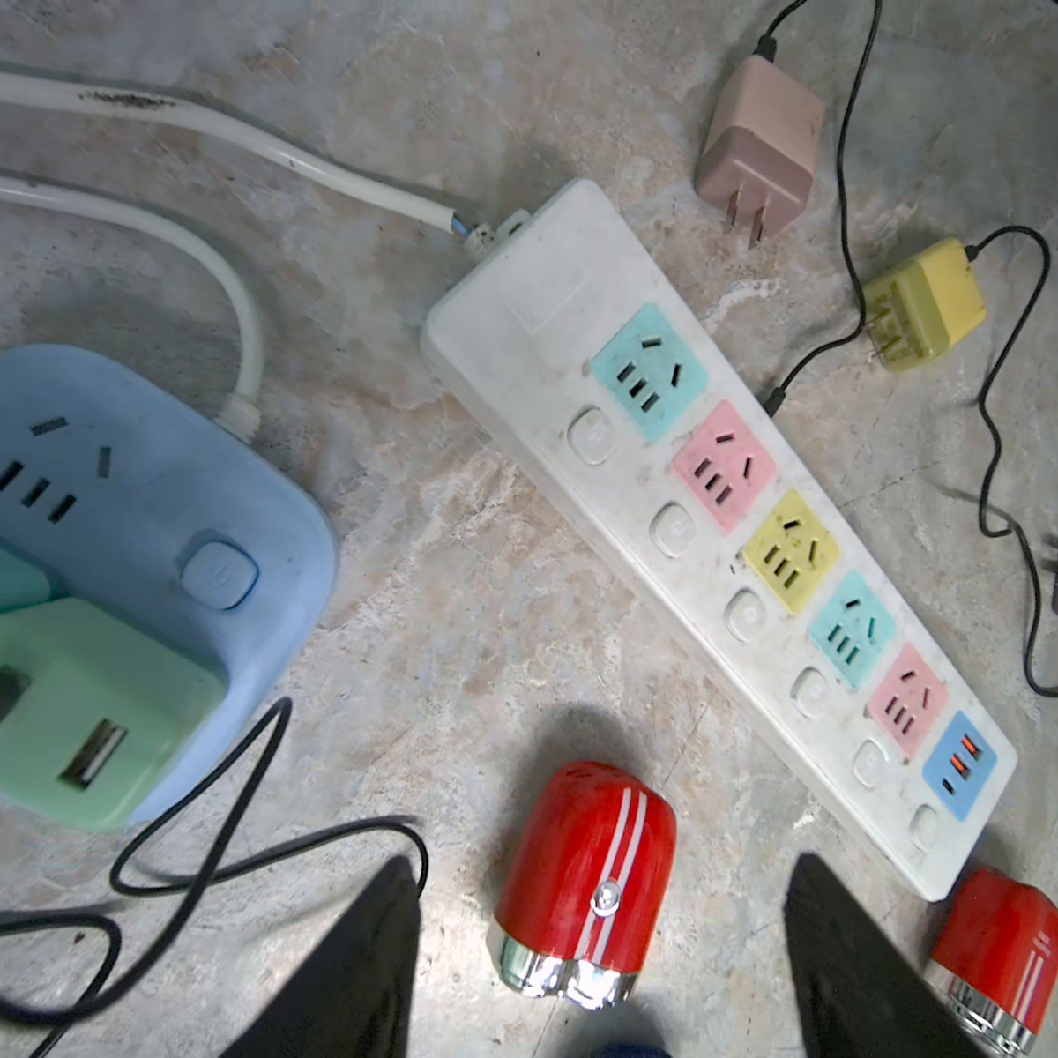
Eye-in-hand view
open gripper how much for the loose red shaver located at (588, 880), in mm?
55 mm.
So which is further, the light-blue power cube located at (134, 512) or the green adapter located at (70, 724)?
The light-blue power cube.
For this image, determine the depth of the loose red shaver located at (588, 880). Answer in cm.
19.6 cm.
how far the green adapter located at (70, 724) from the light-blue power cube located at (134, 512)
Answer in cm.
6.1 cm.
